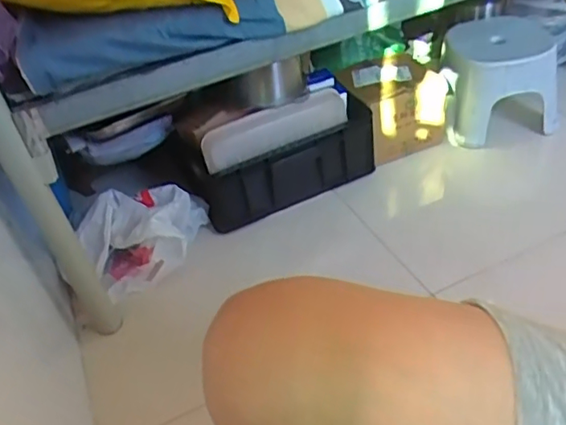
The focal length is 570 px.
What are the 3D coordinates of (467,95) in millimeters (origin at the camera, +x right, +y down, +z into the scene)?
(411, -261, 1263)

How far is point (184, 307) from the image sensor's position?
116.4 cm

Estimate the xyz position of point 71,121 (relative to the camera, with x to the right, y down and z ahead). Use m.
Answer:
(-0.304, -0.131, 0.813)

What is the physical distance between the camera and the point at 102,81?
802 mm

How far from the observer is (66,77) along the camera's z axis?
30.68 inches

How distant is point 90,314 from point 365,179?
0.640m

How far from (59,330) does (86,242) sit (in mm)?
178

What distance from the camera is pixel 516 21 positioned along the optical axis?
1321 millimetres

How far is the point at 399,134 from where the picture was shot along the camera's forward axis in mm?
1267

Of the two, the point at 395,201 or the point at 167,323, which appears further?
the point at 395,201

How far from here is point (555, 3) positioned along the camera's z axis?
1474 millimetres

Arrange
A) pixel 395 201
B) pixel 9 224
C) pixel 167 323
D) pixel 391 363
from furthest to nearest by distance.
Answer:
1. pixel 395 201
2. pixel 167 323
3. pixel 9 224
4. pixel 391 363

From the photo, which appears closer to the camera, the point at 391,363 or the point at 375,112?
the point at 391,363

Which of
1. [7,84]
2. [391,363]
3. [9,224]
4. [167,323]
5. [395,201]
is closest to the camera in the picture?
[391,363]

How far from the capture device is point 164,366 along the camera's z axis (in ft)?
3.601

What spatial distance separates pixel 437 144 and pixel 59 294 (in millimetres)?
873

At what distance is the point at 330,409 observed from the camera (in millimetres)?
326

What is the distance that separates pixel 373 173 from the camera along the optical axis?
127.8cm

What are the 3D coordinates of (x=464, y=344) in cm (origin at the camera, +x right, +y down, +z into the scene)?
(11.1, 8.1, 34.8)

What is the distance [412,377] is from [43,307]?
0.800 metres

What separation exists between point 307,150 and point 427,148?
33.2 cm

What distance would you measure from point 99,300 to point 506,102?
0.938 metres

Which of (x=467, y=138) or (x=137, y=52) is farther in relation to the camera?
(x=467, y=138)
